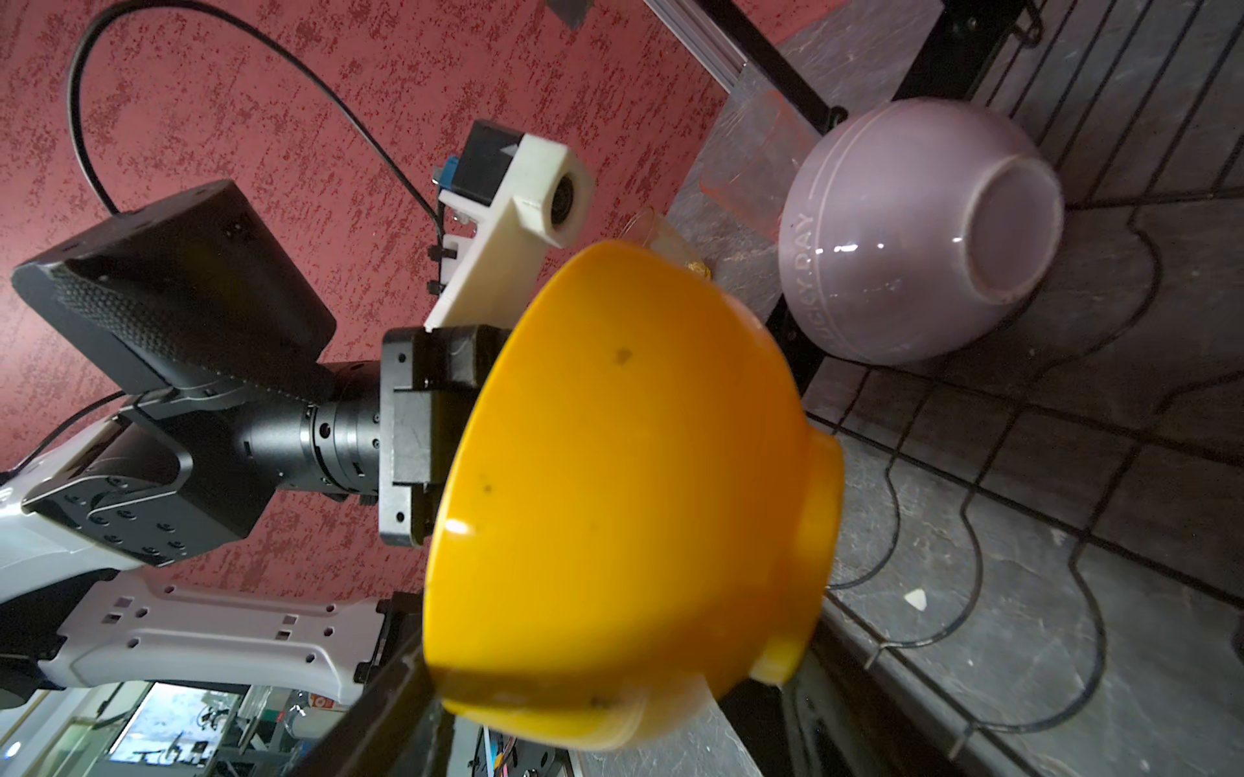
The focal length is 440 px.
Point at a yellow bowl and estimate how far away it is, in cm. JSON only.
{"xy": [637, 532], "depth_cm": 6.1}
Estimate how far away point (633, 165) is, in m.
0.678
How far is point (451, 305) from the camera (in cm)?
16.2
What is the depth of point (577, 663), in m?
0.062
